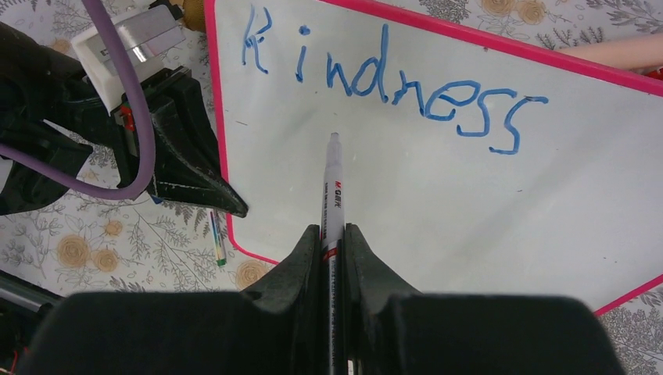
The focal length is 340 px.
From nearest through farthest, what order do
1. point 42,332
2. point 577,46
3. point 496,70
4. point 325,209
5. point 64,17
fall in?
1. point 42,332
2. point 325,209
3. point 496,70
4. point 577,46
5. point 64,17

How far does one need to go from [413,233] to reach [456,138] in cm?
9.7

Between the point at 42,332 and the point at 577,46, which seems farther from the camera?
the point at 577,46

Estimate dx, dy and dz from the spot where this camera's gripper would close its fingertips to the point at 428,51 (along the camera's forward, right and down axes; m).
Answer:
(0.029, 0.050, -0.093)

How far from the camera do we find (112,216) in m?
0.395

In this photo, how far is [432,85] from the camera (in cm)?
19.1

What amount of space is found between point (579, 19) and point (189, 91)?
1.404 ft

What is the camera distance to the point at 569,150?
198mm

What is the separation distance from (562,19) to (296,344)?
474mm

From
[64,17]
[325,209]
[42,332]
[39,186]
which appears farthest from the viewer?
[64,17]

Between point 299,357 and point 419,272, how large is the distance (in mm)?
267

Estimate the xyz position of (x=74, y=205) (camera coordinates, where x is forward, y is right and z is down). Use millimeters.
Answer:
(396, -308, 17)

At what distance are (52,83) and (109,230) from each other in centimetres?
20.6

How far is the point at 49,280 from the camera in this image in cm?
39.8

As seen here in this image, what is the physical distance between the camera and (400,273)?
1.054 ft

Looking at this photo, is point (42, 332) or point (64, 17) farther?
point (64, 17)

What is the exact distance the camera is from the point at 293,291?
7.9cm

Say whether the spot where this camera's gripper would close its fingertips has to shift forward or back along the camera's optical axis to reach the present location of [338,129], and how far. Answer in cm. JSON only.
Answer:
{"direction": "forward", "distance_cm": 7.8}

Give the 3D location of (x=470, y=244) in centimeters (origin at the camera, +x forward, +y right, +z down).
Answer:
(27.3, 11.0, 4.3)

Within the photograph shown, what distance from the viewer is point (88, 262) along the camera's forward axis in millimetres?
397

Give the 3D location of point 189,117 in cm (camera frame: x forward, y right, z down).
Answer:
(27.1, -11.7, -6.0)

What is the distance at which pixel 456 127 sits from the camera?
0.205 meters

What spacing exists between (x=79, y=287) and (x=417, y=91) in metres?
0.441

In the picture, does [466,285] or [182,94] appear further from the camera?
[466,285]

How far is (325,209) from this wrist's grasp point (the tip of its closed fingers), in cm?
2.0

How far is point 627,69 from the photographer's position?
1.199 feet

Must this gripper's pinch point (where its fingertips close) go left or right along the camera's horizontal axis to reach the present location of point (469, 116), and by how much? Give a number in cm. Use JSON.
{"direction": "right", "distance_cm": 8.0}
